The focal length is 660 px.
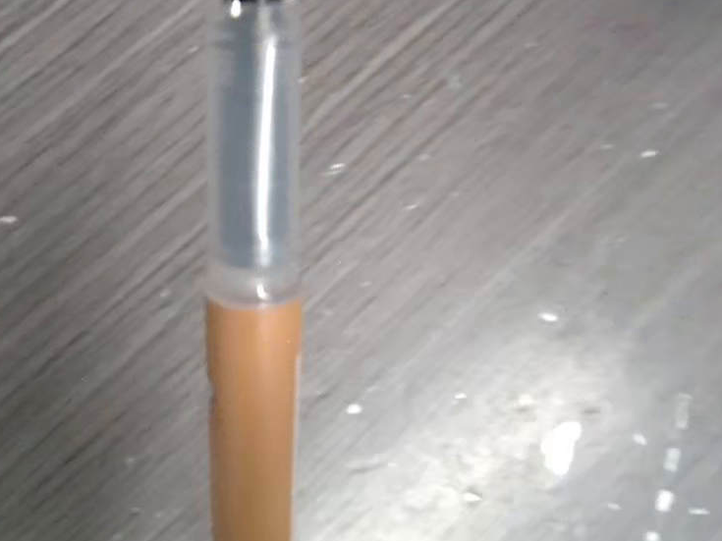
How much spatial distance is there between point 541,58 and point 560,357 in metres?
0.065

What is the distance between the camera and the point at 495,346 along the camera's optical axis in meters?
0.158

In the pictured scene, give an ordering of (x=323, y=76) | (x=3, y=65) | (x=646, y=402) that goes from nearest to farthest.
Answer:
(x=3, y=65) < (x=323, y=76) < (x=646, y=402)

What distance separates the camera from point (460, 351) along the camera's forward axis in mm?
156

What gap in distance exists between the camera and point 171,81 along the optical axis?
5.33 inches

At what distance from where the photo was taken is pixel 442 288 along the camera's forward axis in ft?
0.506

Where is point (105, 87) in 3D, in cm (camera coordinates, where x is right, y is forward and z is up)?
(-5.4, 13.1, 3.7)

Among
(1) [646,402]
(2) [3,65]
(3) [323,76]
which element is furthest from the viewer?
(1) [646,402]

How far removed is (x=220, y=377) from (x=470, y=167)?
0.096 m

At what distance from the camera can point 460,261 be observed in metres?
0.156

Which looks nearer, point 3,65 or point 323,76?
point 3,65

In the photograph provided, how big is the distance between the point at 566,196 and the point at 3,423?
0.133m

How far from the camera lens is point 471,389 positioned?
156mm

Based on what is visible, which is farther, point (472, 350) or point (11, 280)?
point (472, 350)

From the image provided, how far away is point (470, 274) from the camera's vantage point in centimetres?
15.6

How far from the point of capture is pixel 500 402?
15.8 cm

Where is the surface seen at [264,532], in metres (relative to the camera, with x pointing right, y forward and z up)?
(-0.012, 0.082, -0.030)

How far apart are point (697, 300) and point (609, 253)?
0.025 meters

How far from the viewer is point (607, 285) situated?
0.167 m

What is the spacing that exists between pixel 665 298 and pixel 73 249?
137mm

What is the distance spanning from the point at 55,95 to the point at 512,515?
0.132 meters

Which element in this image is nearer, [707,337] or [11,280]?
[11,280]

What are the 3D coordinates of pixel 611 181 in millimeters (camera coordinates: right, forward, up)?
(57, 168, 20)
